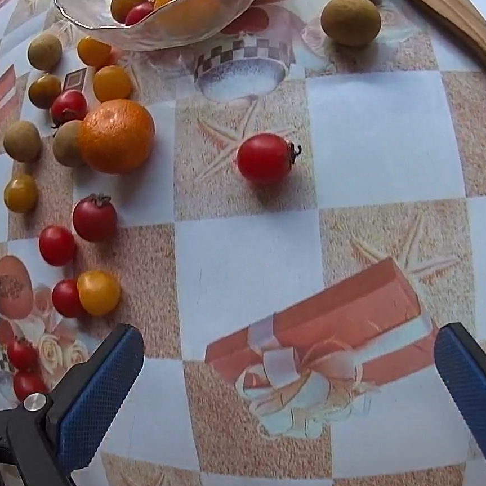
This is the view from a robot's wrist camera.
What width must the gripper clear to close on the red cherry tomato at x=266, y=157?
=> 0.9 in
